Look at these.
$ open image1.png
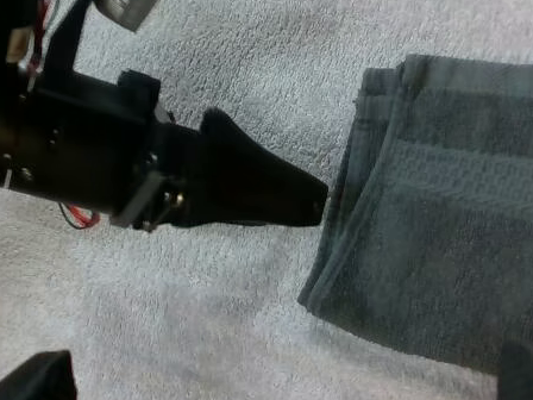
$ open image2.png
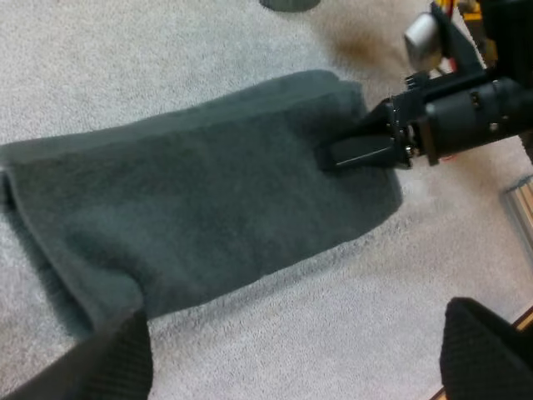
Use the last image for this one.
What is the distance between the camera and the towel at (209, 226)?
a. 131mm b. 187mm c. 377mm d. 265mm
c. 377mm

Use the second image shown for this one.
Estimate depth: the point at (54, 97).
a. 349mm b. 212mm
a. 349mm

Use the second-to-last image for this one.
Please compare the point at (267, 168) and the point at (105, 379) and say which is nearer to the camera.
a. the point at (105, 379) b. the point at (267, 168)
b. the point at (267, 168)

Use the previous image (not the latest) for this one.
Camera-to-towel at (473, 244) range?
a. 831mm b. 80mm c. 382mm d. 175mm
c. 382mm

